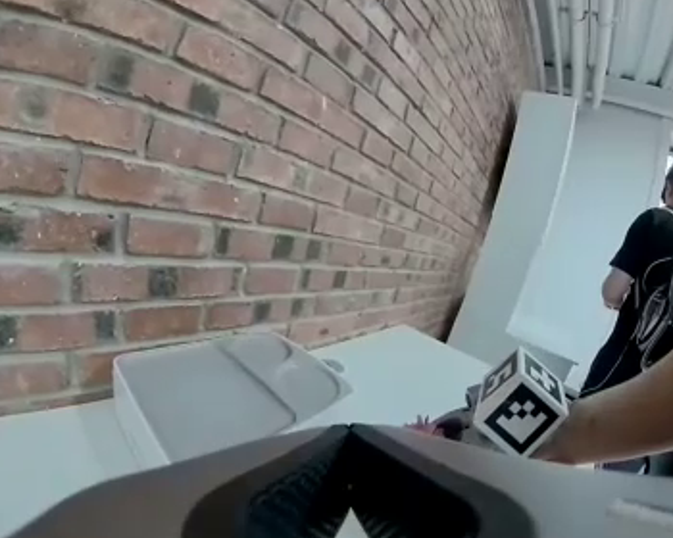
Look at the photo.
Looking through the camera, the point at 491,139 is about 45.5in away.
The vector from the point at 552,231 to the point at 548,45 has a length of 56.6in.
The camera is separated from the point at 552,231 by 79.2in.
